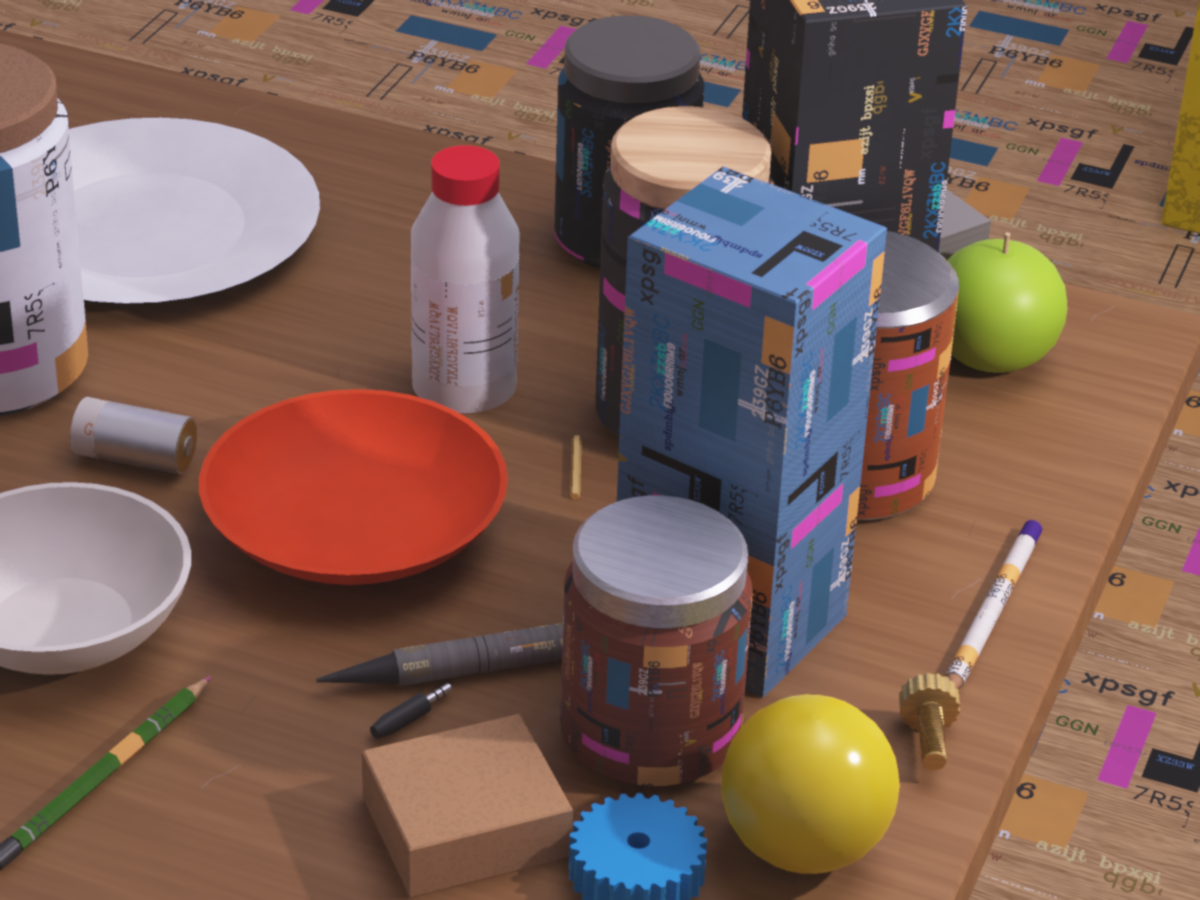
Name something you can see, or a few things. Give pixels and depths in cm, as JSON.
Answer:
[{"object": "bowl", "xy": [353, 485], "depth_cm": 129.4}, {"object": "jar", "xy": [655, 640], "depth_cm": 110.0}]

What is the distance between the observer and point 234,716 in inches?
46.26

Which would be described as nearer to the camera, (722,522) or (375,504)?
(722,522)

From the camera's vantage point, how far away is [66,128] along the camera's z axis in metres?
1.288

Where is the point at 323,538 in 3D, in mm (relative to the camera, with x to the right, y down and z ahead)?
(-119, 38, 1263)

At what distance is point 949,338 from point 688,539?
0.638ft

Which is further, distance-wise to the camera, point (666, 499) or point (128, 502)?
point (128, 502)

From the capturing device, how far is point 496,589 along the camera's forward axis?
1245 mm

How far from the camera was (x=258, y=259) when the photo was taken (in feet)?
4.667

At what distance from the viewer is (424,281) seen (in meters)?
1.313

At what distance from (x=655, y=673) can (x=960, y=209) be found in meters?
0.405

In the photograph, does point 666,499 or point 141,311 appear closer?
point 666,499

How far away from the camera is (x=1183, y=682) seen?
266.3 centimetres

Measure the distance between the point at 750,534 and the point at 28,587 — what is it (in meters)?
0.309

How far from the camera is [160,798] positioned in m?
1.136

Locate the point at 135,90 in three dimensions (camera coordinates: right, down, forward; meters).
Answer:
(-0.249, -0.193, 1.576)

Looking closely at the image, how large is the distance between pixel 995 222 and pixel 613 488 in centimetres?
205.2

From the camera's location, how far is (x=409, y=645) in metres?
1.214
